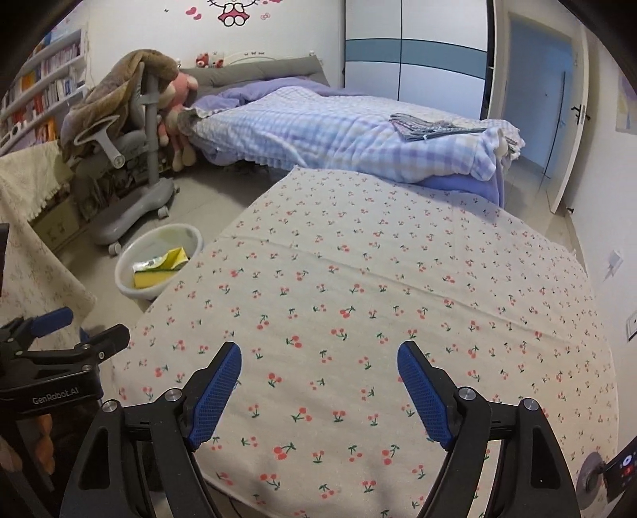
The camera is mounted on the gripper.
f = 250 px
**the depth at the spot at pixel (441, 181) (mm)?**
457 mm

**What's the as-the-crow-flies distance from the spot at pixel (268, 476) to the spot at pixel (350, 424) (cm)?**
8.2 cm

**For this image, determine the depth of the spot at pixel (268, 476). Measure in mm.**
145 mm

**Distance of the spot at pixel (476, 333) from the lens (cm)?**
23.9 cm

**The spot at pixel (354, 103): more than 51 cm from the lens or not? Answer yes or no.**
yes

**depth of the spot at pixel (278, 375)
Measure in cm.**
21.2 cm

